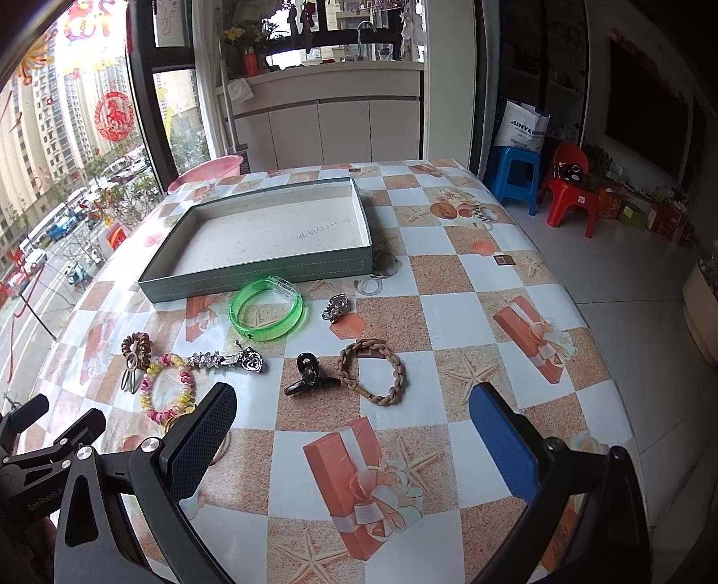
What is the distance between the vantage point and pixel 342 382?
0.700ft

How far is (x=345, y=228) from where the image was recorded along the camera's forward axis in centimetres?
36.0

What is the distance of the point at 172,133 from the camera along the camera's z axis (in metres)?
1.020

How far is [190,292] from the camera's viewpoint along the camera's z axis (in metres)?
0.285

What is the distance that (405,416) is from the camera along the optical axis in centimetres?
18.9

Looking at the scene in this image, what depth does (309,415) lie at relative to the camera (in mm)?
194

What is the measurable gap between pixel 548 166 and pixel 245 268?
204.6 cm

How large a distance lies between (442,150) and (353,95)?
58.2cm

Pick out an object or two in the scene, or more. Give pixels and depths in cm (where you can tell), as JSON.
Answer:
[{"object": "braided bracelet", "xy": [375, 371]}, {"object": "small silver ring", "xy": [336, 308]}, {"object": "green bangle", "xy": [269, 312]}, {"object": "green tray", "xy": [255, 275], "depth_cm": 28.0}]

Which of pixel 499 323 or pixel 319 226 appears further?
pixel 319 226

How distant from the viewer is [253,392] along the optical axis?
0.208m

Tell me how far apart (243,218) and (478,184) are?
43.9 centimetres

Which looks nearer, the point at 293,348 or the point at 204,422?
the point at 204,422

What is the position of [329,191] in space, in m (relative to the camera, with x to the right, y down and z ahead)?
(-0.037, -0.189, 0.426)

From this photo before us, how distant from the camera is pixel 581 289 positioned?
103.7 cm

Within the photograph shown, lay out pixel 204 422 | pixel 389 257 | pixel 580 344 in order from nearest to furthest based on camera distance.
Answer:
1. pixel 204 422
2. pixel 580 344
3. pixel 389 257

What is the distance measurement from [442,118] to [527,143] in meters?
0.549

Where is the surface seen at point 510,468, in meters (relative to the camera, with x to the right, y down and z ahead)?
(0.050, 0.051, 0.065)
